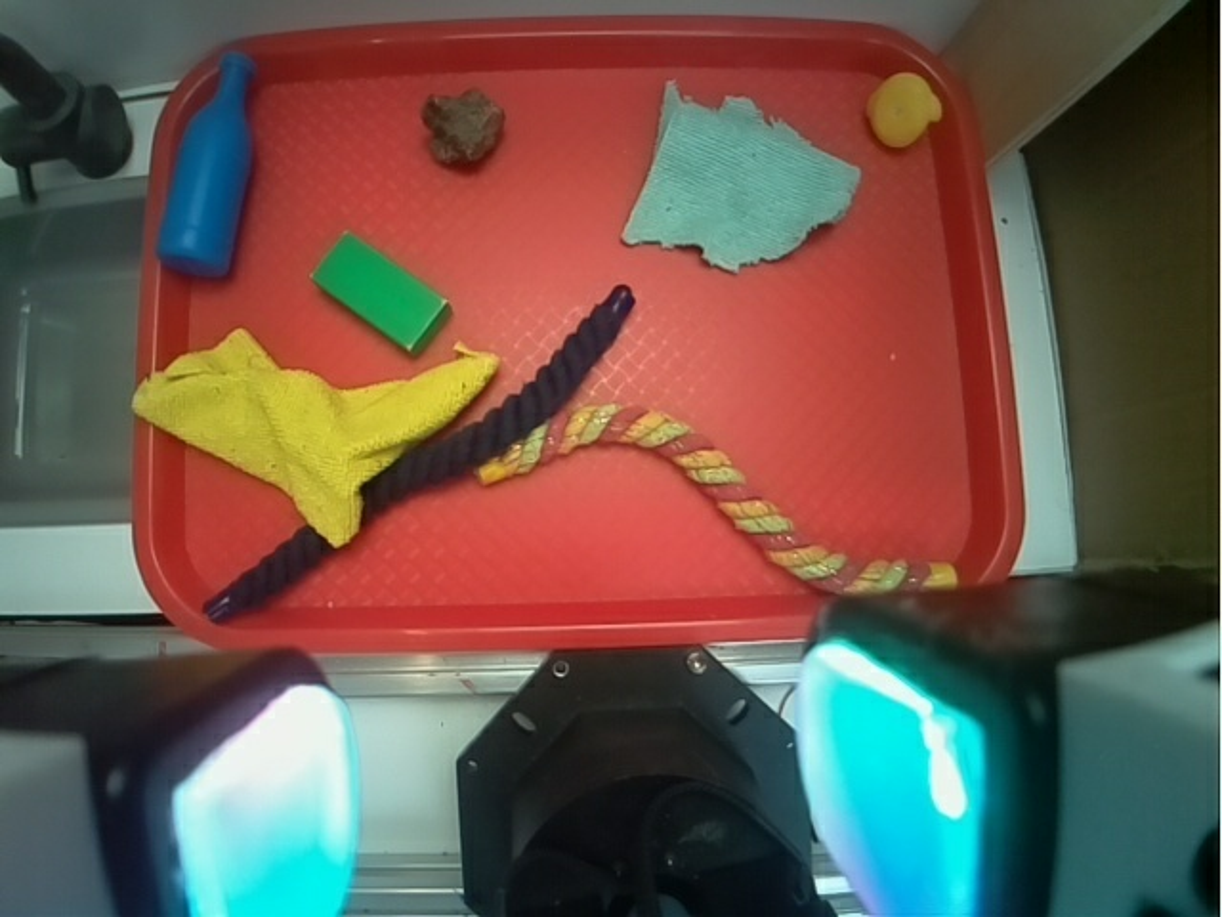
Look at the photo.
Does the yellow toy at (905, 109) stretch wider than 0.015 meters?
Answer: Yes
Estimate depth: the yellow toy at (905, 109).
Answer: 31 centimeters
